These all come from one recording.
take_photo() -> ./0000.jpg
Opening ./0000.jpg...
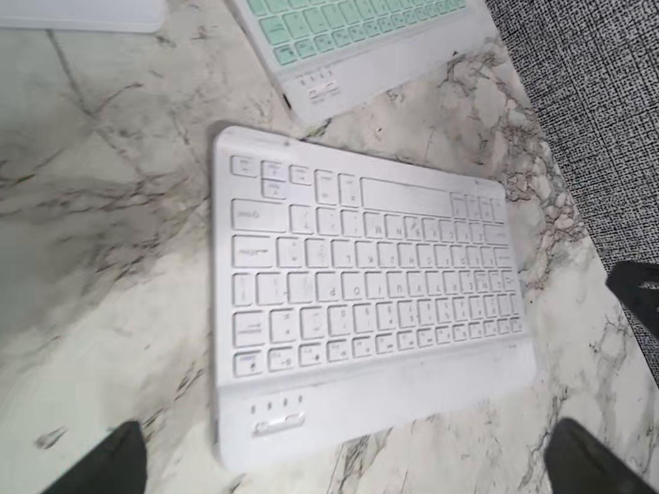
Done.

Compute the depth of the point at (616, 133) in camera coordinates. Approx. 17 inches
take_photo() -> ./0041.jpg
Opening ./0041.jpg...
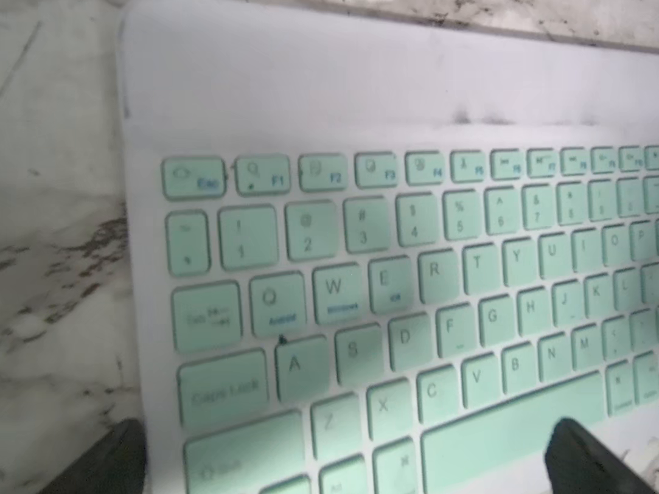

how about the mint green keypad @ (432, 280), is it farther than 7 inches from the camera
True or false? False
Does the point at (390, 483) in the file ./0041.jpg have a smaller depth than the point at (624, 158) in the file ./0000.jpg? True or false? True
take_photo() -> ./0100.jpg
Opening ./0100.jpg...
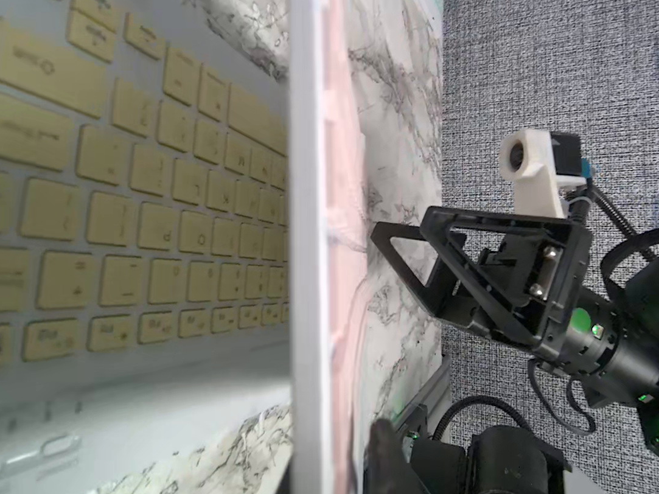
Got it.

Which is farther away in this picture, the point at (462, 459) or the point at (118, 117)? The point at (462, 459)
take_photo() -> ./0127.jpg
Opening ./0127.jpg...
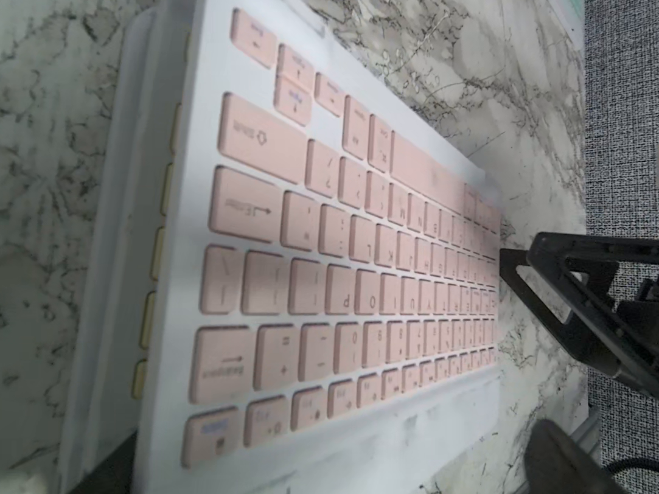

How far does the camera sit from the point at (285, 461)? Approx. 4 inches
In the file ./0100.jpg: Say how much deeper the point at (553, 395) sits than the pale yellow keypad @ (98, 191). Approx. 20 inches
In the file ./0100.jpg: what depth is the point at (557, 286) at Approx. 8 inches
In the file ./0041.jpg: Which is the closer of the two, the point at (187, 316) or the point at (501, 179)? The point at (187, 316)
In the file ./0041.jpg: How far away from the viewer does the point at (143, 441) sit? Approx. 4 inches
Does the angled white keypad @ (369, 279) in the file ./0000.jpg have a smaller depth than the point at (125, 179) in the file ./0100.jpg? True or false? False
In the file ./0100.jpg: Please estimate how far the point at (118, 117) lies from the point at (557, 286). Approx. 8 inches
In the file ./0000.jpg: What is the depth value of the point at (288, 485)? Approx. 8 inches
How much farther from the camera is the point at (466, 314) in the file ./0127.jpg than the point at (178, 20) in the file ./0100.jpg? 2 inches
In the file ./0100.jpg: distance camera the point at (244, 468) Approx. 8 inches
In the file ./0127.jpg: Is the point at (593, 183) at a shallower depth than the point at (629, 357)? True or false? False
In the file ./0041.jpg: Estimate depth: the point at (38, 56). Approx. 3 inches
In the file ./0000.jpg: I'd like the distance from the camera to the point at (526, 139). Approx. 15 inches
